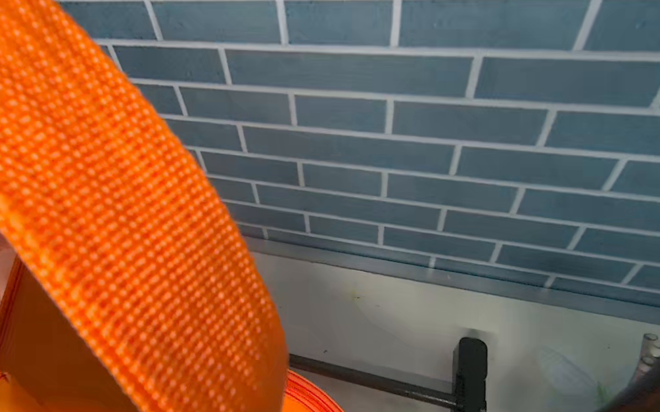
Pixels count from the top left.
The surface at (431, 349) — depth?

497 mm.

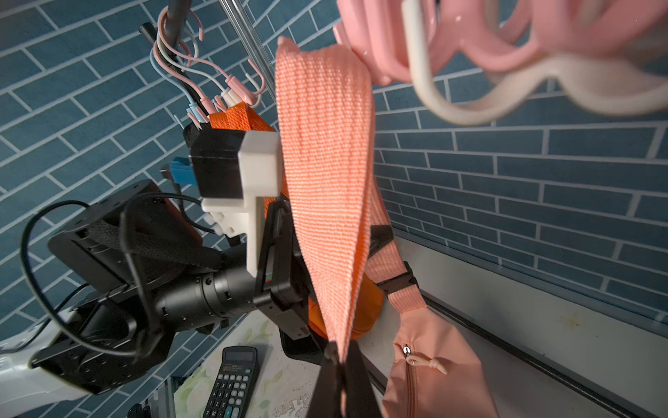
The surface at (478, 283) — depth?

505 mm.

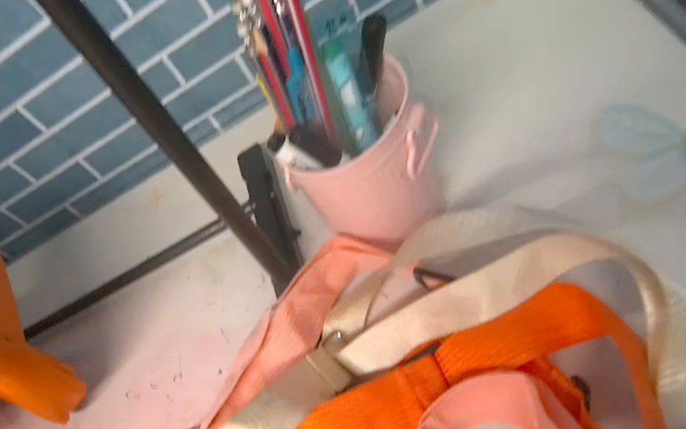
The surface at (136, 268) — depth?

497 mm.

